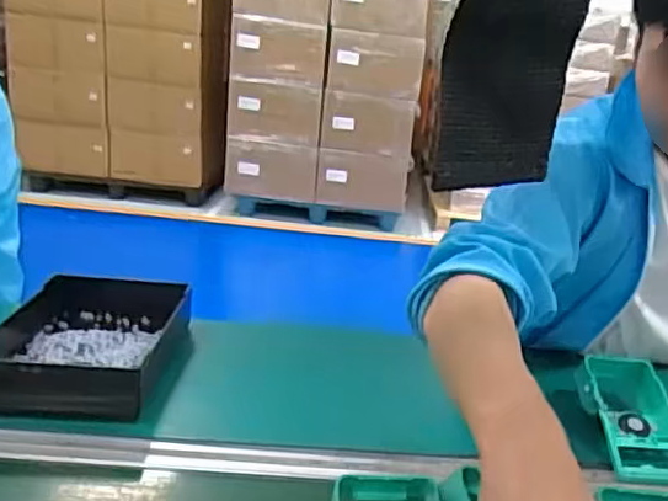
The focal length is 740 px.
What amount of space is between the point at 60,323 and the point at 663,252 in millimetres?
710

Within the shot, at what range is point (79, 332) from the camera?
88.5 cm

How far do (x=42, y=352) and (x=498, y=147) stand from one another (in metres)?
0.767

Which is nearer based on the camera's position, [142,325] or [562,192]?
[562,192]

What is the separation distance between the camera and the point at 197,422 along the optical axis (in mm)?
764

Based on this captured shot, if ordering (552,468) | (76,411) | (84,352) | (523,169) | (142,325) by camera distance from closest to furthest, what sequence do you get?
(523,169)
(552,468)
(76,411)
(84,352)
(142,325)

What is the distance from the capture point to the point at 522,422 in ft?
1.585

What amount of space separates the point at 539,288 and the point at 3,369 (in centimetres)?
49.5

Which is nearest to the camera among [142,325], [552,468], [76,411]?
[552,468]

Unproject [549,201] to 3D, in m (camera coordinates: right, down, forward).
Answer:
(0.223, -0.051, 0.745)

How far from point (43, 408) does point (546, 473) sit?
48.1cm

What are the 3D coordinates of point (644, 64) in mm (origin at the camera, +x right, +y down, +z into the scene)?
(308, -185, 708)

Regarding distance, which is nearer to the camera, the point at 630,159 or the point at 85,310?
the point at 630,159

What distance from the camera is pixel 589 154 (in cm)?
76.8

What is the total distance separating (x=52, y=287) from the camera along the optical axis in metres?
0.911

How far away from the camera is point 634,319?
0.883 m

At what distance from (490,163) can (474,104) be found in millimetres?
15

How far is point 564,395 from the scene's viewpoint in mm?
815

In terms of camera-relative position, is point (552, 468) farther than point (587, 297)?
No

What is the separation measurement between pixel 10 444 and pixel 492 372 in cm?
43.5

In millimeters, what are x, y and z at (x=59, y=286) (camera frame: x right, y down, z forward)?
(-313, 43, 915)

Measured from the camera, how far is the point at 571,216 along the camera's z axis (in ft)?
2.465

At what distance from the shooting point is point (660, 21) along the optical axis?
0.676m
